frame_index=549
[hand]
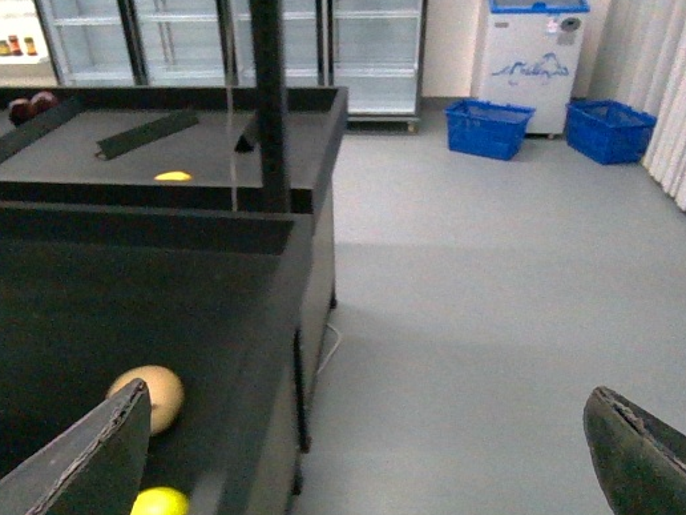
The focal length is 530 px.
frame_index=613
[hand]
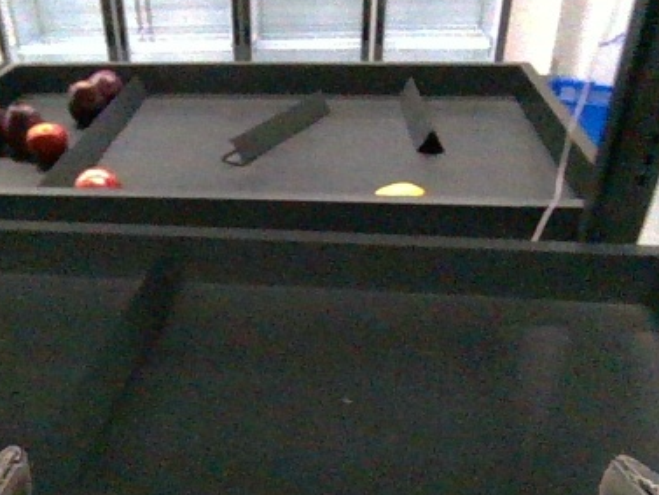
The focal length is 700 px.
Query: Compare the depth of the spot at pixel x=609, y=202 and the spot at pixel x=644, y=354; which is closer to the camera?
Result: the spot at pixel x=644, y=354
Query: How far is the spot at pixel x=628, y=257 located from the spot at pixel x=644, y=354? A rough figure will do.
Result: 129 millimetres
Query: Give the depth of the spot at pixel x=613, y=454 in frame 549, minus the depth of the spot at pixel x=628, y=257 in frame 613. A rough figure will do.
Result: -790 millimetres
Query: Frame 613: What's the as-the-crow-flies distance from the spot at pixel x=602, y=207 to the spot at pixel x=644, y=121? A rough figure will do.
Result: 123 millimetres
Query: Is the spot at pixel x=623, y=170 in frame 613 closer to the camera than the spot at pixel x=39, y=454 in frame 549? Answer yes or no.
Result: no
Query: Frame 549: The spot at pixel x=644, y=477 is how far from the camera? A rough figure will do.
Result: 83 millimetres
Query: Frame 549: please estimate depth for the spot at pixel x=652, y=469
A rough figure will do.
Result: 81 millimetres
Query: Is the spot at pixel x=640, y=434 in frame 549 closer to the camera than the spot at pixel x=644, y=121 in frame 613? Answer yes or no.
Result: yes
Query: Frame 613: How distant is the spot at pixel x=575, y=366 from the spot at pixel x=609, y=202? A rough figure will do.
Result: 267 millimetres
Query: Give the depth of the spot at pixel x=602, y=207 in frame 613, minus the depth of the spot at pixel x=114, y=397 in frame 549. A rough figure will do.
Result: 866 millimetres
